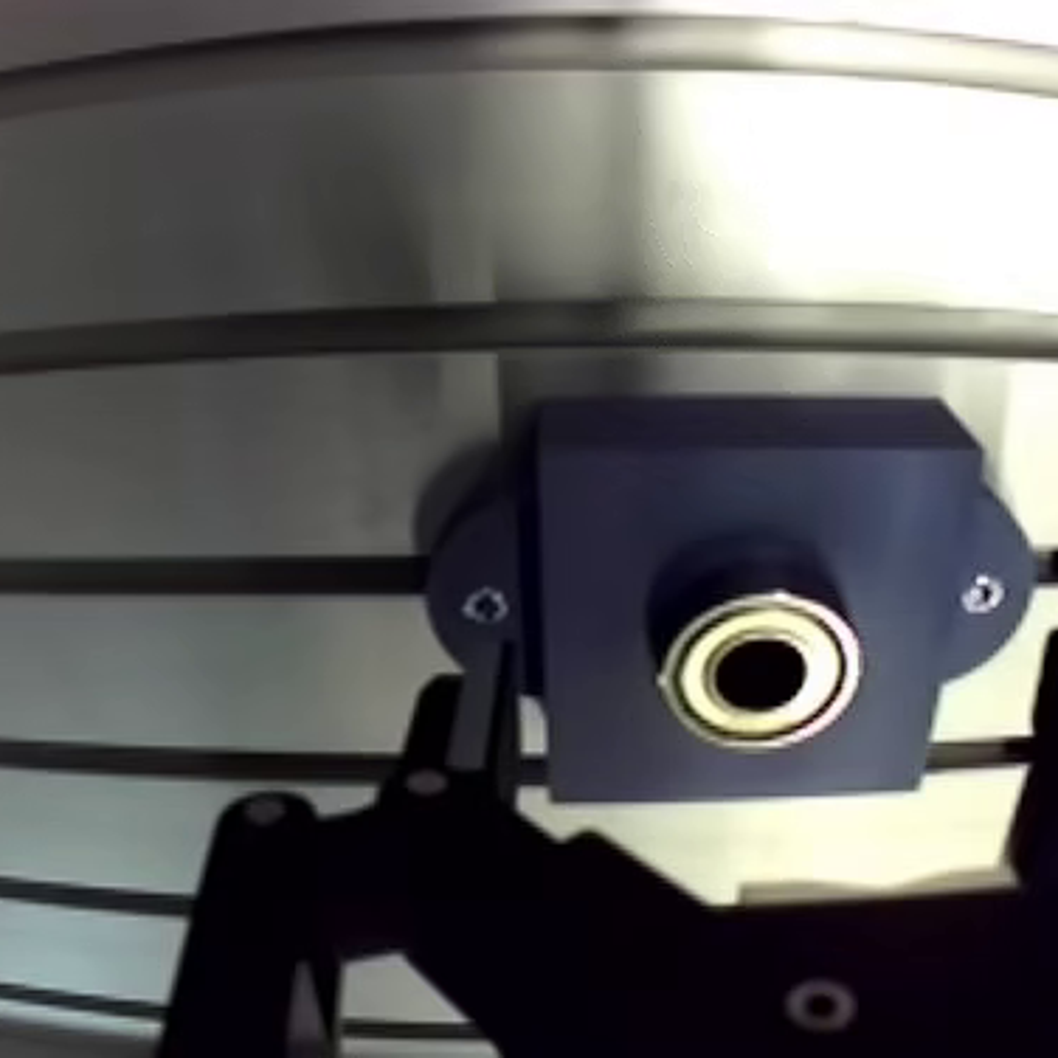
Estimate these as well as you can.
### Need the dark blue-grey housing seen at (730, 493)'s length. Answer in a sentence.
I'd guess 4.6 in.

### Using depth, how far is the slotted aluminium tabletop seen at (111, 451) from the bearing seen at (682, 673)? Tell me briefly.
Around 4.6 in.

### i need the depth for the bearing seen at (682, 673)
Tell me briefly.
Approximately 7.2 in.

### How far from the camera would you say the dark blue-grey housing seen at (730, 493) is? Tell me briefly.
6.9 in.

